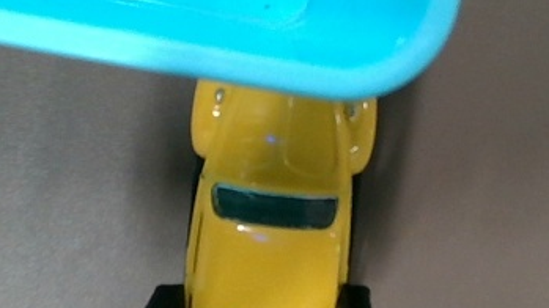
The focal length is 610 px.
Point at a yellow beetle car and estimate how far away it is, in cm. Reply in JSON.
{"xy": [266, 258], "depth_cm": 14.2}
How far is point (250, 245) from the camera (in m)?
0.142
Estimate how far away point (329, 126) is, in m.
0.146
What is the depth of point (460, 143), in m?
0.173
